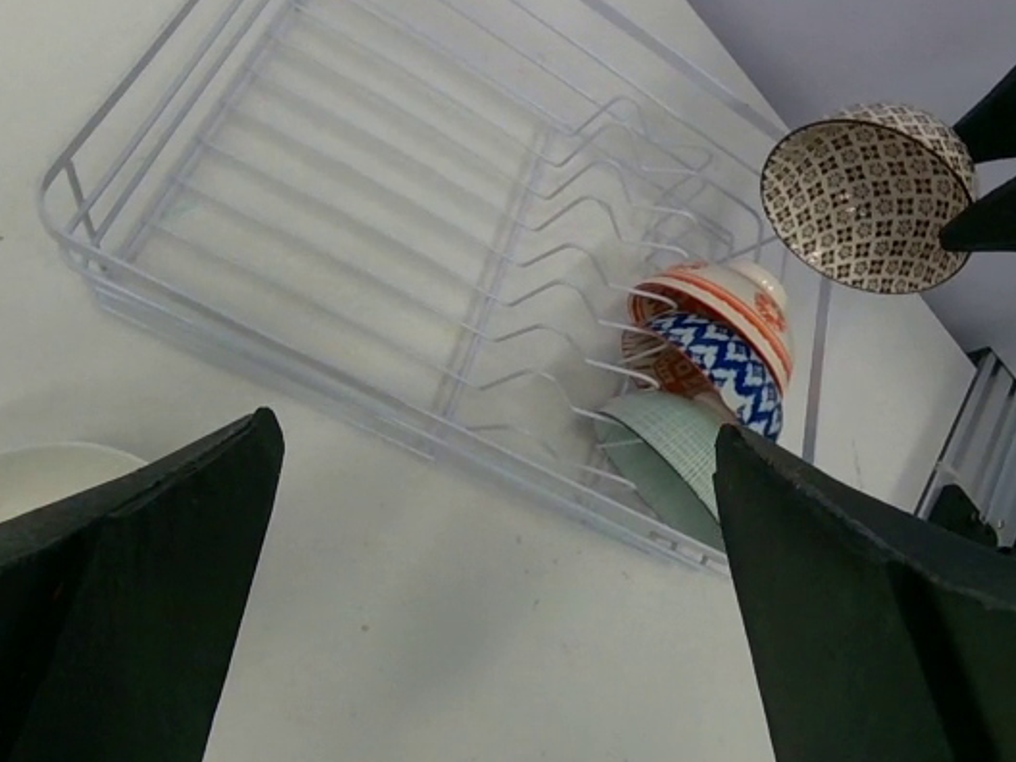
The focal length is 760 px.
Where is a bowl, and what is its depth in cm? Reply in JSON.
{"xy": [861, 189], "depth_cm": 39.6}
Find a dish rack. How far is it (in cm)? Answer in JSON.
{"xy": [389, 177], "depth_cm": 49.1}
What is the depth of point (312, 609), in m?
0.39
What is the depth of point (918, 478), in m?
0.66
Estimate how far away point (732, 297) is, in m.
0.42
